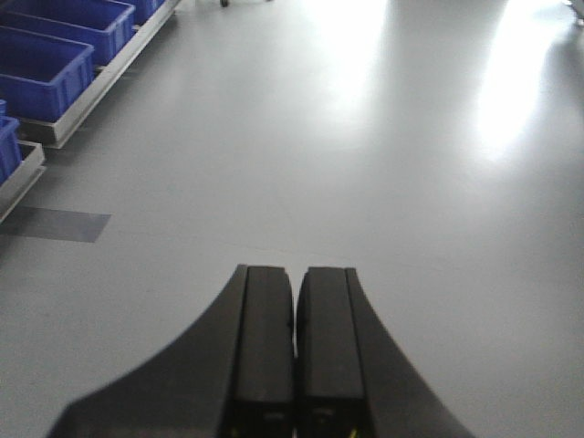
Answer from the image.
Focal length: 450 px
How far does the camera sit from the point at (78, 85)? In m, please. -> Maybe 1.743 m.
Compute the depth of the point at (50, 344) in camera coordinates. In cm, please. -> I'd say 121.9 cm.
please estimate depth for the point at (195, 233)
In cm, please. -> That's 151.6 cm.
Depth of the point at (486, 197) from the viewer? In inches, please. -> Around 64.5 in.
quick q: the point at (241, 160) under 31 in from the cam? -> No.
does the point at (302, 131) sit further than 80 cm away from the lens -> Yes.
